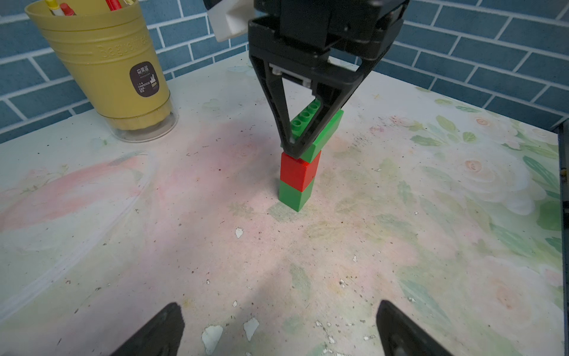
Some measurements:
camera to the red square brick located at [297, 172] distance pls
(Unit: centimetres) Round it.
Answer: Roughly 21cm
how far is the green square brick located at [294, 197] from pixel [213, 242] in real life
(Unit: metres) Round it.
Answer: Roughly 0.11m
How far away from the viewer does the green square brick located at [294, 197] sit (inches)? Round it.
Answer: Roughly 9in
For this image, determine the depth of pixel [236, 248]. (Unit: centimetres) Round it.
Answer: Roughly 23cm
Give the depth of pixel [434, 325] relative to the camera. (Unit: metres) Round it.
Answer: Roughly 0.19m
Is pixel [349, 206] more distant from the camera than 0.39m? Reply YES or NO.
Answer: NO
